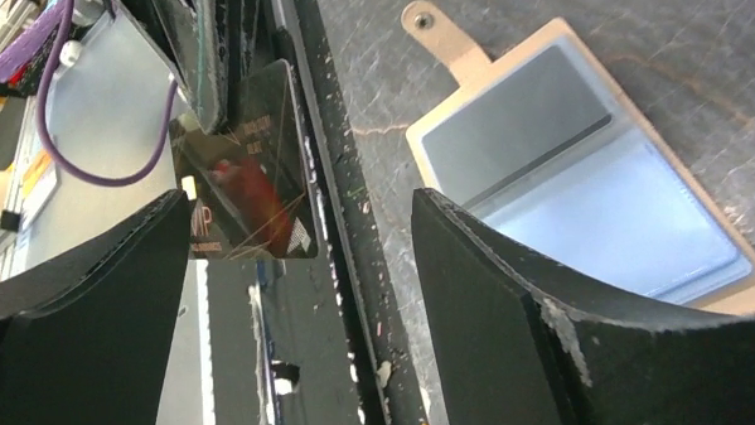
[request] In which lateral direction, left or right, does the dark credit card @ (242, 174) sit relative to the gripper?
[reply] left
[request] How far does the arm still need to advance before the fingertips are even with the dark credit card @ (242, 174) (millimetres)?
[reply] roughly 21 mm
